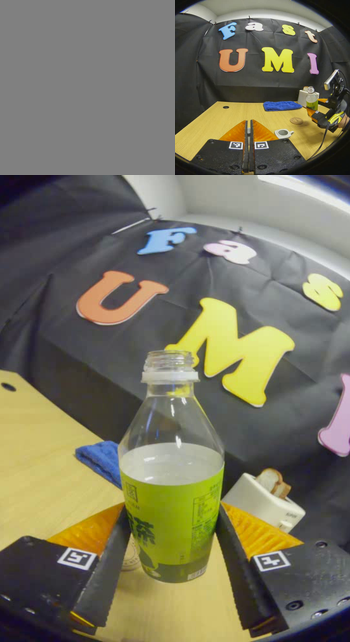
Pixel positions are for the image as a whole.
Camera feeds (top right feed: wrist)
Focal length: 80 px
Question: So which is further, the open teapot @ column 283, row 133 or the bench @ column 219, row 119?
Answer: bench

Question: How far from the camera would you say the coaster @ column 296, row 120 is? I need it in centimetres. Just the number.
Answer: 41.3

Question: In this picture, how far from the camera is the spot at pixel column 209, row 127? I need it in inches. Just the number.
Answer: 10.2

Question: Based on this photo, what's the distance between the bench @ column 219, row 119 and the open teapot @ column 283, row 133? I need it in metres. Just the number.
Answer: 0.353

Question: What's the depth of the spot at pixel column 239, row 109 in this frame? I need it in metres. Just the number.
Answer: 0.548

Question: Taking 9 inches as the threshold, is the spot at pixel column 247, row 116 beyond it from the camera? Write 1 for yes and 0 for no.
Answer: 1

